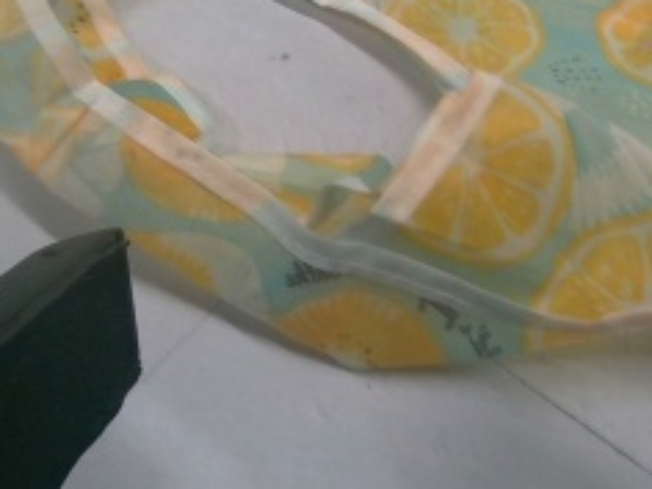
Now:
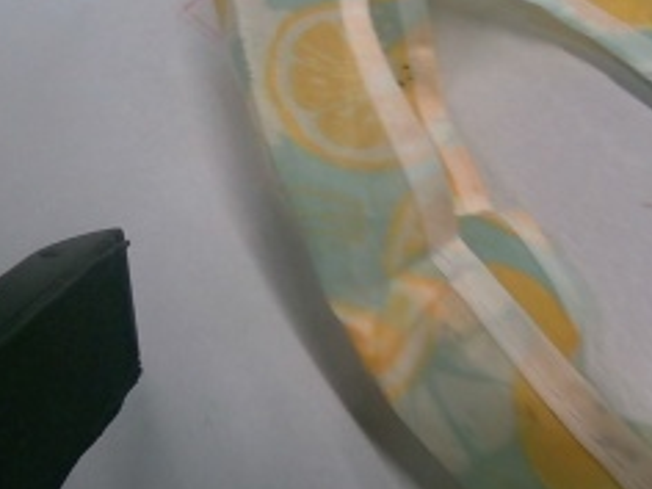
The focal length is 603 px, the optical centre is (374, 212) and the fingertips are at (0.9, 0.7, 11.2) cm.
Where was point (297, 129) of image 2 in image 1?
out of view
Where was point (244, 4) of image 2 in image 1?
out of view
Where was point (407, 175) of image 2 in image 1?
[40, 39]
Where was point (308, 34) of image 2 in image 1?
out of view
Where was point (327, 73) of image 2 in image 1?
out of view
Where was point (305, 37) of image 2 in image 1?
out of view
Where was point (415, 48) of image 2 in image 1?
out of view
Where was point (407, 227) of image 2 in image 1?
[45, 72]
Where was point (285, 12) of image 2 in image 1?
out of view
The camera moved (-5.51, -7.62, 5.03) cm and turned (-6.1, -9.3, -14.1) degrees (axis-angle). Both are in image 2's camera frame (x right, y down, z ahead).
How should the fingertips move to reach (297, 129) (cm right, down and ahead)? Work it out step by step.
Match in image 1: out of view, so can't triangulate
Depth ≈ 12.5 cm
Right of the camera = (x - centre x) × depth / focal length = (297 - 374) × 12.5 / 603 = -1.6 cm
Down from the camera = (y - centre y) × depth / focal length = (129 - 212) × 12.5 / 603 = -1.7 cm
From the fingertips = (right, down, depth) - fingertips = (-1.6, -1.7, 12.5) - (0.9, 0.7, 11.2) = (-2.5, -2.4, 1.3) cm
Is that point where the fingertips would close? no
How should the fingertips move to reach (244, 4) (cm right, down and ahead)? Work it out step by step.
Match in image 1: out of view, so can't triangulate
Depth ≈ 13.6 cm
Right of the camera = (x - centre x) × depth / focal length = (244 - 374) × 13.6 / 603 = -2.9 cm
Down from the camera = (y - centre y) × depth / focal length = (4 - 212) × 13.6 / 603 = -4.7 cm
From the fingertips = (right, down, depth) - fingertips = (-2.9, -4.7, 13.6) - (0.9, 0.7, 11.2) = (-3.8, -5.4, 2.4) cm
Is that point where the fingertips would close? no
